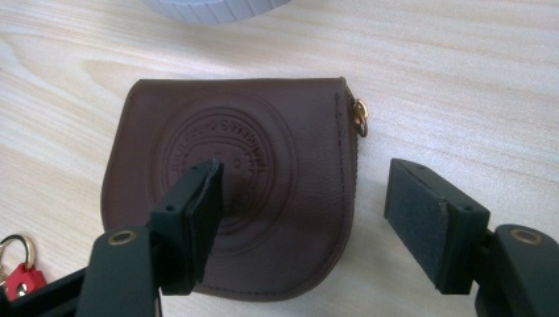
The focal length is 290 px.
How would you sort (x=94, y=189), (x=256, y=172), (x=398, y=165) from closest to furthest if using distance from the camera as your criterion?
1. (x=398, y=165)
2. (x=256, y=172)
3. (x=94, y=189)

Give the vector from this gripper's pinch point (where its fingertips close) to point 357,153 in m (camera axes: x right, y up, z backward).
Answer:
(0.025, 0.009, -0.012)

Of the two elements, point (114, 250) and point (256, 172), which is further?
point (256, 172)

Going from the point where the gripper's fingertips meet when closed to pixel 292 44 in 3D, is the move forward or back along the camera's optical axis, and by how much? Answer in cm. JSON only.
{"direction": "forward", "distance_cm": 2.9}

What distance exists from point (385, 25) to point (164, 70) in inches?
4.62

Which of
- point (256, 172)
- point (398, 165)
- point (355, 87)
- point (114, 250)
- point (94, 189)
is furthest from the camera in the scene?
point (94, 189)

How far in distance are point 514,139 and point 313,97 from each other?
0.261 feet

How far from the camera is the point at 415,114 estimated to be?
121 millimetres

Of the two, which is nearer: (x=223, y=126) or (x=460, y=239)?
(x=460, y=239)

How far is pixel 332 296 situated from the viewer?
118mm

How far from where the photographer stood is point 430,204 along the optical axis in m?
0.072

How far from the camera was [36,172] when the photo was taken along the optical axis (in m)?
0.173

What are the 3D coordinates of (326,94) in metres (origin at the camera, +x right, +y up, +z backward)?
(0.018, 0.024, -0.109)

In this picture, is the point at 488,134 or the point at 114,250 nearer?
the point at 114,250

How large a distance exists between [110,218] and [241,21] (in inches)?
4.54

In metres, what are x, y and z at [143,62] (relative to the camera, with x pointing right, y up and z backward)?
(-0.079, 0.055, -0.165)

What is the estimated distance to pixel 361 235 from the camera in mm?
118

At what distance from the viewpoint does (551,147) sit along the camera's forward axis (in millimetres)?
106

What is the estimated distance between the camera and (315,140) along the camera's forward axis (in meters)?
0.106

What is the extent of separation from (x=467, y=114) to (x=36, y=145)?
0.235 m

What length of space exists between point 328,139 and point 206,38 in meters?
0.096

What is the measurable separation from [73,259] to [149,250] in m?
0.132

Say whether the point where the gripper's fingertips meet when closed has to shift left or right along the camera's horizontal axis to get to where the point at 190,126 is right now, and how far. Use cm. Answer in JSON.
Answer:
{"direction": "left", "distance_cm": 4.6}

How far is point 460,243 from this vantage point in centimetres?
6.5

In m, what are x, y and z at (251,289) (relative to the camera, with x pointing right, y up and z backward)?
(-0.010, -0.049, -0.106)

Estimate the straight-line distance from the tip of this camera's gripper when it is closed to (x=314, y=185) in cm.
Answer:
1.0

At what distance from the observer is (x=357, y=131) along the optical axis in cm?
12.4
